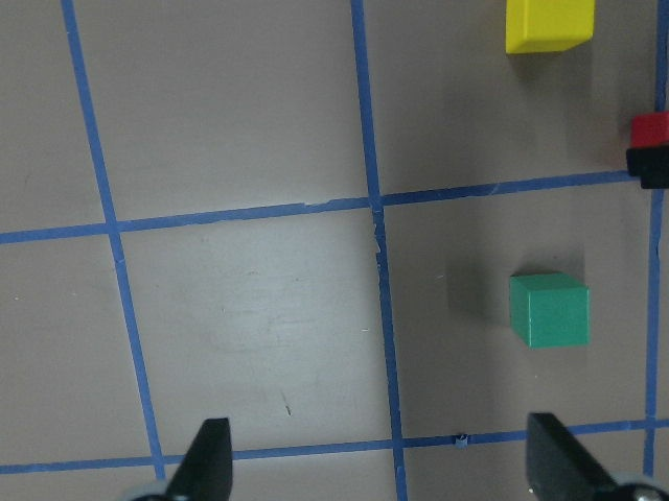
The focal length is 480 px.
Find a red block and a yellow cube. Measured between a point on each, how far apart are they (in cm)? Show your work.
Red block: pixel (649, 127), depth ≈ 38.1 cm
Yellow cube: pixel (539, 25), depth ≈ 34.8 cm
Gap in the image plane ≈ 12.0 cm
Depth gap = 38.1 - 34.8 = 3.3 cm
Distance = √(gap in the image plane² + depth gap²) = √(12.0² + 3.3²) = 12.4 cm
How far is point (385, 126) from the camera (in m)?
0.413
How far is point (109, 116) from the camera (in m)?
0.419
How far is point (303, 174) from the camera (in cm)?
42.4
